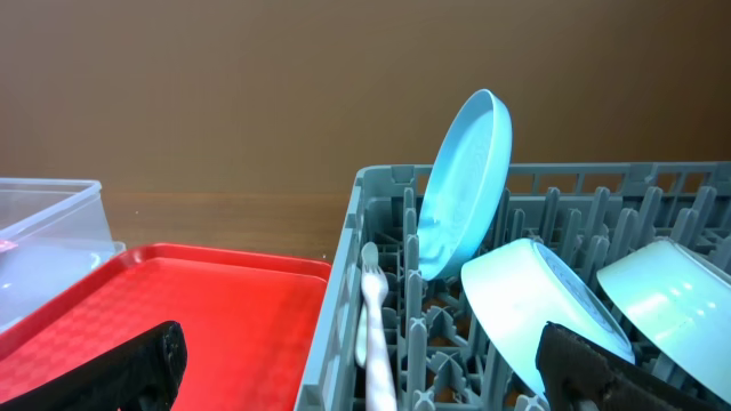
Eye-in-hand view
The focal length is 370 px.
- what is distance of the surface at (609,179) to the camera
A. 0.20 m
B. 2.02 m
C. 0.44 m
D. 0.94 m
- C. 0.44 m
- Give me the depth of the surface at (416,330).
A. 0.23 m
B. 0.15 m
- A. 0.23 m
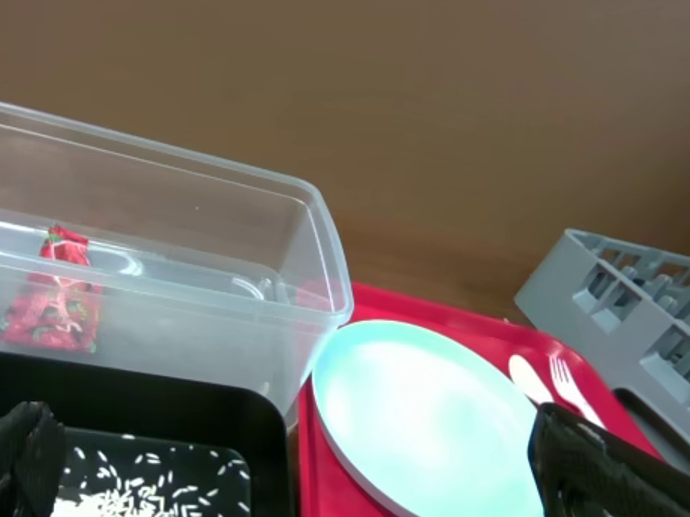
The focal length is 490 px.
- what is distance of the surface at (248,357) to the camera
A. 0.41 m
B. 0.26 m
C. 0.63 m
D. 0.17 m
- B. 0.26 m
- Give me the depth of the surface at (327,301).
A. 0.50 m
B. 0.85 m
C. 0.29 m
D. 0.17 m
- C. 0.29 m
